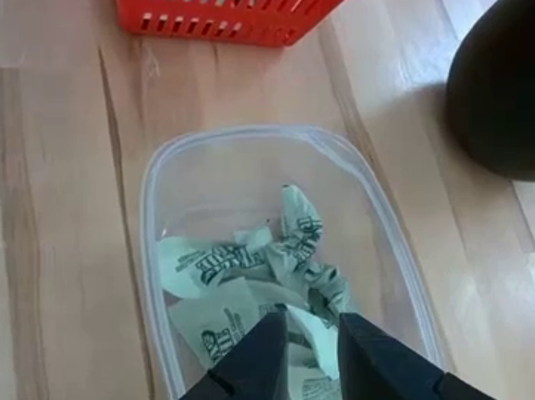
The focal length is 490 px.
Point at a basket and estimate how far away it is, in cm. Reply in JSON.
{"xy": [266, 20], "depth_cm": 22.6}
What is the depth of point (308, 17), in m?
0.23
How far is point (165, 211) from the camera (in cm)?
20.4
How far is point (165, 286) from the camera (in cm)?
18.5
